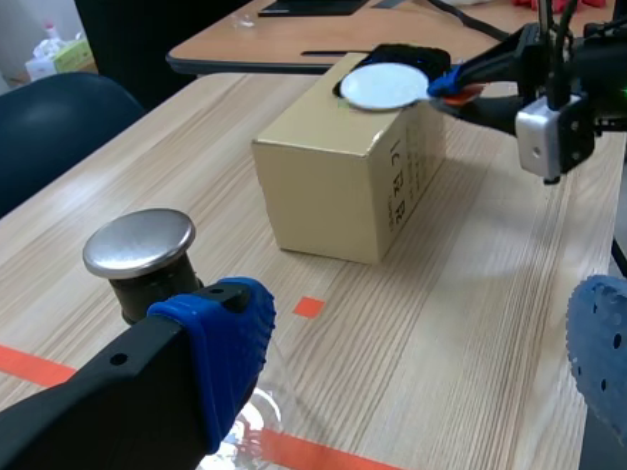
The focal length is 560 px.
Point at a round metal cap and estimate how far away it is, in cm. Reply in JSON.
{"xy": [136, 245], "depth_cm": 24.7}
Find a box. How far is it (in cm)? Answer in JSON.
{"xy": [345, 174], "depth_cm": 40.9}
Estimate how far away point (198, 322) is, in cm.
9.9
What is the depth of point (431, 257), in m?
0.456
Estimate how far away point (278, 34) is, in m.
0.922
